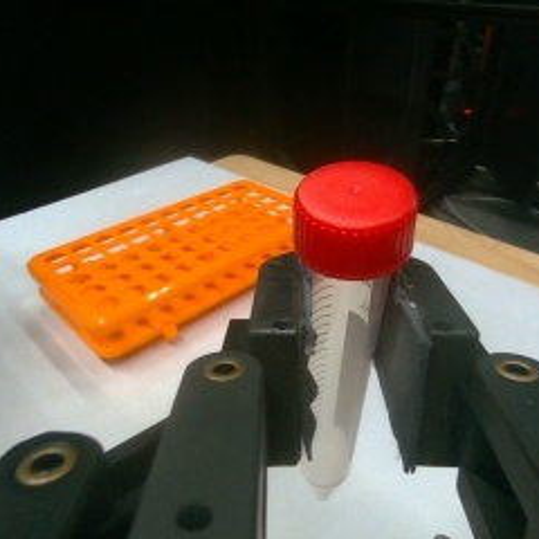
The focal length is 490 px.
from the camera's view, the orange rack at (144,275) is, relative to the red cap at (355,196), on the left.
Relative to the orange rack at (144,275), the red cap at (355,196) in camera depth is closer.
